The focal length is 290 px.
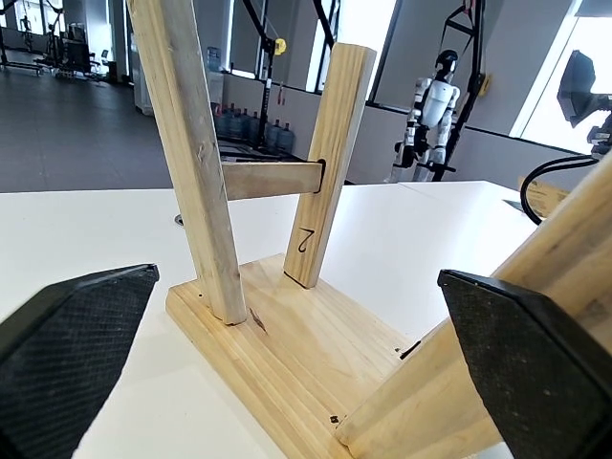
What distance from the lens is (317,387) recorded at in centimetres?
19.8

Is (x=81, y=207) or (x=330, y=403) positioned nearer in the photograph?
(x=330, y=403)

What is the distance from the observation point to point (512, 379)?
0.230 feet

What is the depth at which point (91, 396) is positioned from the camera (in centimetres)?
6.8

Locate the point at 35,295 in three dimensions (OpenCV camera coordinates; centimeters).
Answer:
(-5.9, 1.0, 6.3)

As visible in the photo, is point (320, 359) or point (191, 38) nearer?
point (191, 38)

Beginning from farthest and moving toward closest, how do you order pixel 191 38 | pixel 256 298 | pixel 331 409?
pixel 256 298
pixel 331 409
pixel 191 38

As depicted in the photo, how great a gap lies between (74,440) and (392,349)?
230mm

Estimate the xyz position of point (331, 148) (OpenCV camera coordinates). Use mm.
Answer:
(21, -83, 237)

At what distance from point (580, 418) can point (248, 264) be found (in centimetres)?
27.3

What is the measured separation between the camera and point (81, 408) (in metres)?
0.065

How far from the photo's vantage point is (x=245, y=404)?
0.194m

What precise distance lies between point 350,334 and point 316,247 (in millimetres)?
85

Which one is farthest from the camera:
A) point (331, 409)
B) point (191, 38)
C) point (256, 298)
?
point (256, 298)

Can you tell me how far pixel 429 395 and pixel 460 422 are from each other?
1.4 cm

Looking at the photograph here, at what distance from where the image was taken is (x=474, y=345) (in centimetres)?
8.0

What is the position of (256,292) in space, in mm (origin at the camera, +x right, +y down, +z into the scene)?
(-46, 39, 270)

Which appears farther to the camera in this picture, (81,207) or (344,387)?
(81,207)

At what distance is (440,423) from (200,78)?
19.5 centimetres

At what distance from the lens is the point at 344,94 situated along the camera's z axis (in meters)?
0.217

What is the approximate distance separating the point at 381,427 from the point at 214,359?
0.122 metres

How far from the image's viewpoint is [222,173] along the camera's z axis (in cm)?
17.1

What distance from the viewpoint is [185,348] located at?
0.225 meters
